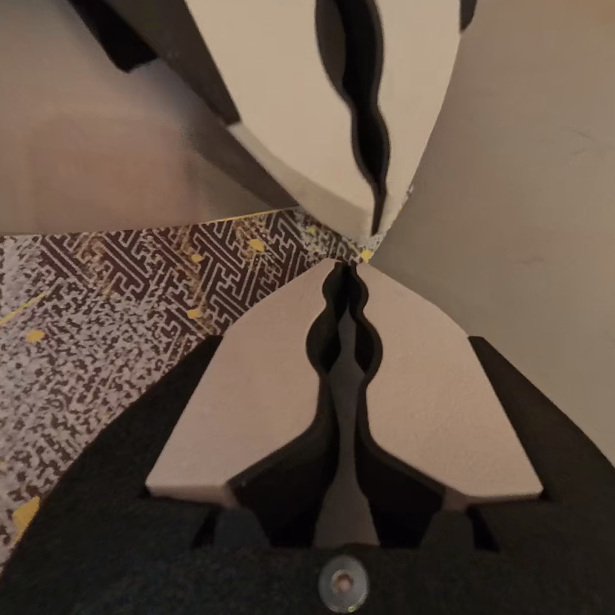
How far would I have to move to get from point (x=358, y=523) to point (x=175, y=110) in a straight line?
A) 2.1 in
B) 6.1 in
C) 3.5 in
B

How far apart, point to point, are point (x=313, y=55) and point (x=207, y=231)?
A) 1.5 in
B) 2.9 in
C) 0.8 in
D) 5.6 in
B

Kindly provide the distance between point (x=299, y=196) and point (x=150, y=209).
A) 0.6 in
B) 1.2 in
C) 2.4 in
C

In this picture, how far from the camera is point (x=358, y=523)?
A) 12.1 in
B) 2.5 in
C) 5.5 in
C

